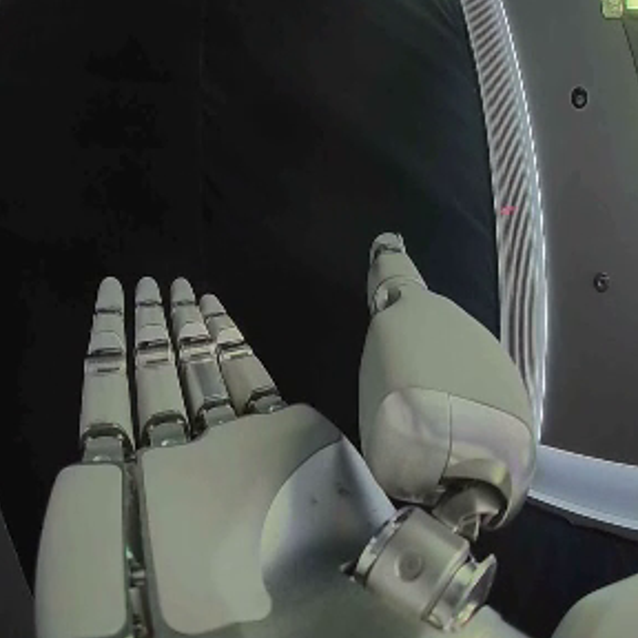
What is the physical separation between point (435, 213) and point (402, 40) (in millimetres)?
562

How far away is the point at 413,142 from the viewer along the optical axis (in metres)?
0.956

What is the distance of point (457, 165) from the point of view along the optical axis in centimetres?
110.8

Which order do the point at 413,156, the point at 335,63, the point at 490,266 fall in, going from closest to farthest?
the point at 335,63 → the point at 413,156 → the point at 490,266

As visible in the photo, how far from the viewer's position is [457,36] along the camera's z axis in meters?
1.119

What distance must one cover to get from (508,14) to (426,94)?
2.972 ft

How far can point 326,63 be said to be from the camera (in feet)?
2.426

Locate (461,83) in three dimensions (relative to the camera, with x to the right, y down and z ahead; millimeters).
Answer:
(714, -856, 1147)

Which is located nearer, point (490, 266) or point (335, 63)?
point (335, 63)

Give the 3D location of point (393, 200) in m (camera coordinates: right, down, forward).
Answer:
(0.242, -0.295, 0.909)

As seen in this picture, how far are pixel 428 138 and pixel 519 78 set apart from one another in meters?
0.803

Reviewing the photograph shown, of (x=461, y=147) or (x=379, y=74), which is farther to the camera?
(x=461, y=147)

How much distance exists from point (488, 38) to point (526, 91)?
1.056 feet

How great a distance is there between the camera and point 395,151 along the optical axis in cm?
91.0

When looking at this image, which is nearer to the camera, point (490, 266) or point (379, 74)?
point (379, 74)

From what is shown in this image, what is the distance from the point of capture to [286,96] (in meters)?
0.680

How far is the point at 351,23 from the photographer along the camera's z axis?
781 mm

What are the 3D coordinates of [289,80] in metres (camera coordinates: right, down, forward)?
(-0.073, -0.502, 0.679)

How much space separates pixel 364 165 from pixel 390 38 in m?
0.480

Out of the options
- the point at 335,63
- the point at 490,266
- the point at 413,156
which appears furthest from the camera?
the point at 490,266

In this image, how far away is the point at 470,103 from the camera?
1162mm

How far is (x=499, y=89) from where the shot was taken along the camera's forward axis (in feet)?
3.931

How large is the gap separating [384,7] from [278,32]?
0.544 meters
